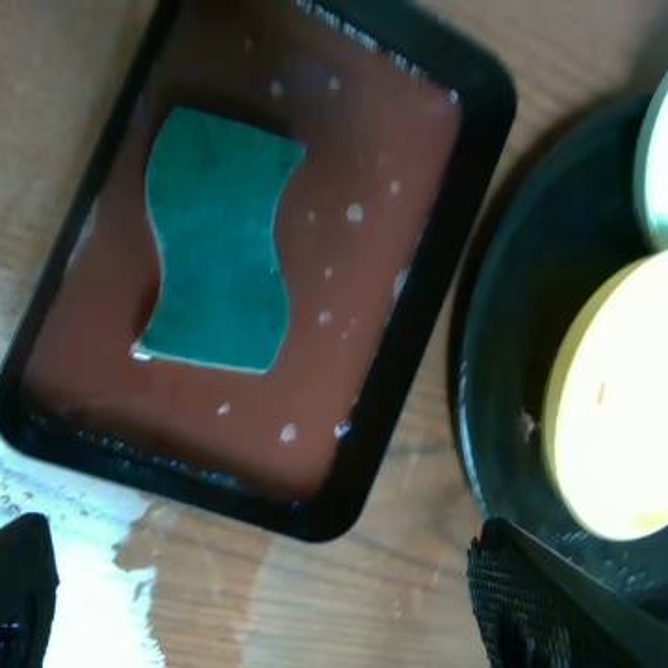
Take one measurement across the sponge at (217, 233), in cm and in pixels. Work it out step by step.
Real size ≈ 11.8 cm
Opposite edges: (205, 367), (229, 119)
Size in the image = √((229 - 205)² + (367 - 119)²) = 249 px
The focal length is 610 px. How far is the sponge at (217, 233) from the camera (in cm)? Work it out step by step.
Distance from the camera = focal length × real size / size in the image = 610 × 11.8 / 249 = 28.9 cm
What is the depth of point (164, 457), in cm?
31.6
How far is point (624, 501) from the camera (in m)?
0.390
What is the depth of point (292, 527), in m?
0.333
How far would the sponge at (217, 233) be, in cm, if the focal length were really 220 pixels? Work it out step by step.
Distance from the camera = focal length × real size / size in the image = 220 × 11.8 / 249 = 10.4 cm
